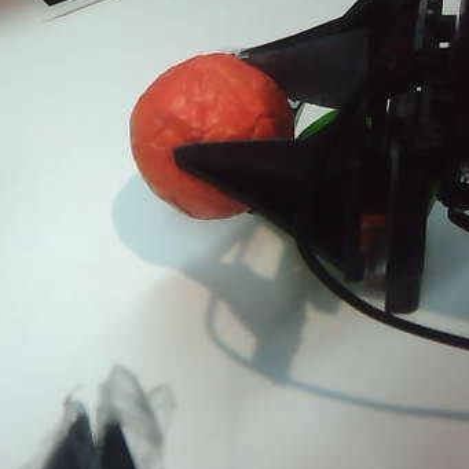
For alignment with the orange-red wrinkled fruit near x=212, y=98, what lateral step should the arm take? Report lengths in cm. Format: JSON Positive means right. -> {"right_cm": 3.1}
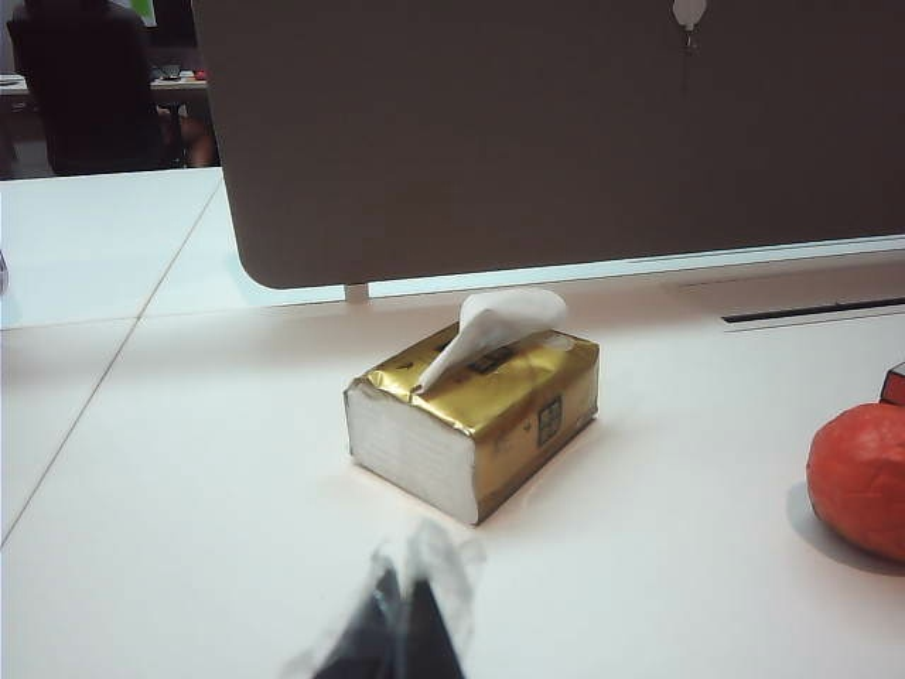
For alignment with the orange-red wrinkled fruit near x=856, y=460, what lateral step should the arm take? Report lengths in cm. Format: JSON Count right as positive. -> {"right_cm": 19.0}
